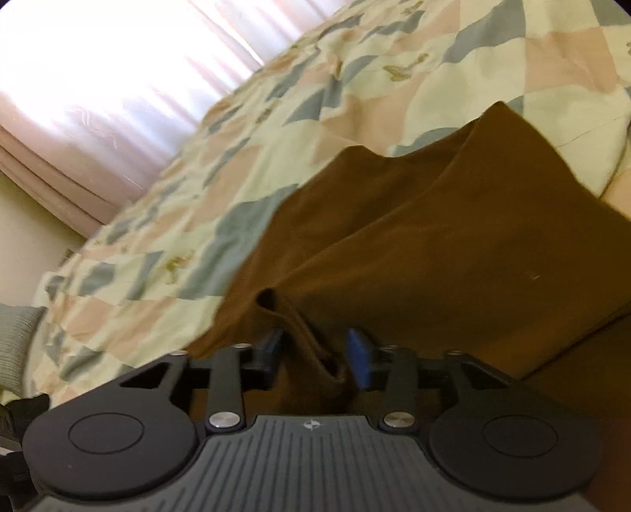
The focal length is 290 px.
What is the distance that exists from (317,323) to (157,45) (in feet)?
5.47

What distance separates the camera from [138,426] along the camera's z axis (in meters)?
0.05

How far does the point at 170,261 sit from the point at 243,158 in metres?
0.21

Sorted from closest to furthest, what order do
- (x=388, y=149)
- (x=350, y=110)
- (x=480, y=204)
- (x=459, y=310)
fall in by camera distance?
1. (x=459, y=310)
2. (x=480, y=204)
3. (x=388, y=149)
4. (x=350, y=110)

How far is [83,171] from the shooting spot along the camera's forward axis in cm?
125.5

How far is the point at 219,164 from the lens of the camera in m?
0.56

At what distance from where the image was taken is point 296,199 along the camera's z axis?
25.6cm

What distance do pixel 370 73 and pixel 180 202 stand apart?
0.46 meters

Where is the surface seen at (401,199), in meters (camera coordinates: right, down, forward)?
(0.063, -0.051, 0.204)

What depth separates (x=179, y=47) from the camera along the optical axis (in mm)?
1065

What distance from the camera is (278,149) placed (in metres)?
0.36

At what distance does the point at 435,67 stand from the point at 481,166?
0.21 metres

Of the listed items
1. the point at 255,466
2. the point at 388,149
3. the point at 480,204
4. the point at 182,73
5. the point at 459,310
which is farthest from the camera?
the point at 182,73

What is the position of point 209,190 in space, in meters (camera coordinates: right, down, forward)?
(-0.175, -0.127, 0.449)

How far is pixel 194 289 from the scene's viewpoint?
35.7 cm

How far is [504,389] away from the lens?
0.201 ft

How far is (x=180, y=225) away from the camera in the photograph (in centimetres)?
49.6

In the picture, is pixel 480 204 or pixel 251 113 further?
pixel 251 113

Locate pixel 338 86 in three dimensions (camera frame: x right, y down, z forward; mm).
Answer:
(33, -269, 373)

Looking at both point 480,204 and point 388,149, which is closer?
point 480,204

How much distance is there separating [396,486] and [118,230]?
3.447 ft

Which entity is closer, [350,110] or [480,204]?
[480,204]

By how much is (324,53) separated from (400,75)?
29.1cm
